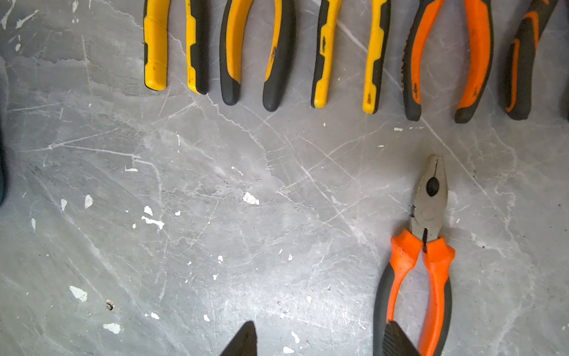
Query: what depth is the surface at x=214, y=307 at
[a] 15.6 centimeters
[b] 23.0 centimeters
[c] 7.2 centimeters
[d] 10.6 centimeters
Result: [b]
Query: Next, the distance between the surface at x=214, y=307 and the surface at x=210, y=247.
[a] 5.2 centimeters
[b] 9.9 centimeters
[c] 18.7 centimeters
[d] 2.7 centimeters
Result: [a]
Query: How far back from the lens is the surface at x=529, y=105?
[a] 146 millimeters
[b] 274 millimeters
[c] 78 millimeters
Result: [a]
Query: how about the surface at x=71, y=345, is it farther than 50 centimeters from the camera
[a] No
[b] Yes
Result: [a]
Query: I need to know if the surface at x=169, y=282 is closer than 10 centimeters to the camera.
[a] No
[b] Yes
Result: [a]
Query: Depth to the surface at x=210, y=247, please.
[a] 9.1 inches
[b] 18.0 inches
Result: [a]
